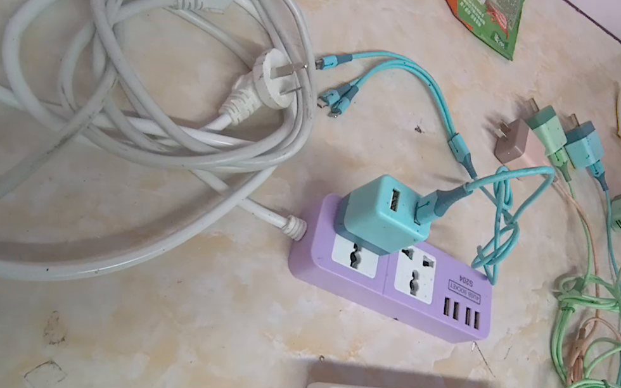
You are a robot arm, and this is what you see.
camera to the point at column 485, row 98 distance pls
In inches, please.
Approx. 17.4 inches
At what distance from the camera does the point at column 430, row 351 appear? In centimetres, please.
Approx. 30.7 centimetres
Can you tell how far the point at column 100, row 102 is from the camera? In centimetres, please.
Approx. 22.4 centimetres
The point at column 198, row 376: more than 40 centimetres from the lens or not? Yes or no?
No
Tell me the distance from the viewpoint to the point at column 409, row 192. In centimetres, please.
Approx. 24.0 centimetres
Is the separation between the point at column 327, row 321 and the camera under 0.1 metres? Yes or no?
No
